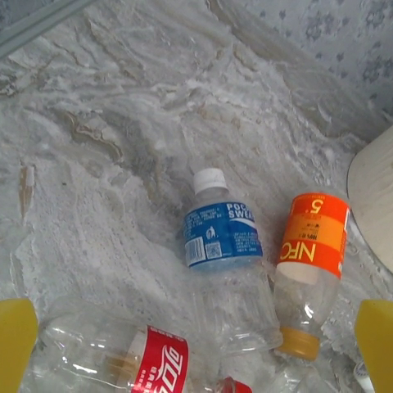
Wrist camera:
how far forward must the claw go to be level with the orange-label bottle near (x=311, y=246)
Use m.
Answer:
About 0.176 meters.
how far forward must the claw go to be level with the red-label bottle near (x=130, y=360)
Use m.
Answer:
About 0.070 meters.
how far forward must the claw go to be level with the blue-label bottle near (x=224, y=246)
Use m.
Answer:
About 0.146 meters.
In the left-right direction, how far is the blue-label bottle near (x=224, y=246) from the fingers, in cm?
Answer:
Looks like 2.4 centimeters right.
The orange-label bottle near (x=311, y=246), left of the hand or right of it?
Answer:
Right!
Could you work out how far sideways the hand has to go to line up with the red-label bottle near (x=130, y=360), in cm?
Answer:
Something like 4.1 centimeters left.
